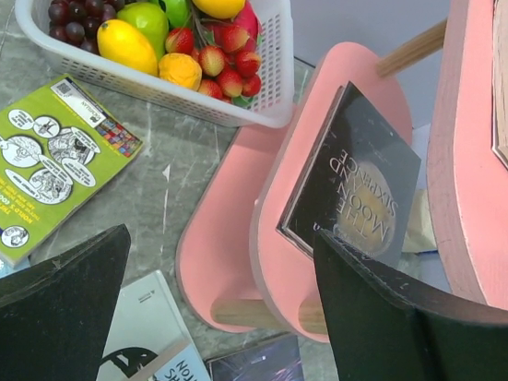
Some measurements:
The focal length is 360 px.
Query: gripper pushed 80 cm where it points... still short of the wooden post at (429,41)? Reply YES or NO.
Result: NO.
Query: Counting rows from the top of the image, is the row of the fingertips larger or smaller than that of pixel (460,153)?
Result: Larger.
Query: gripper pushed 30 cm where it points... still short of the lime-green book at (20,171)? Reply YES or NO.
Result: NO.
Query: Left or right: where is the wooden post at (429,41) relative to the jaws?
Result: right
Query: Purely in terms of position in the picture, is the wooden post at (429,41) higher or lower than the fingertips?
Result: Higher.
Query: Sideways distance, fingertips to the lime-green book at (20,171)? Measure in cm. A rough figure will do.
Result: 22 to the left
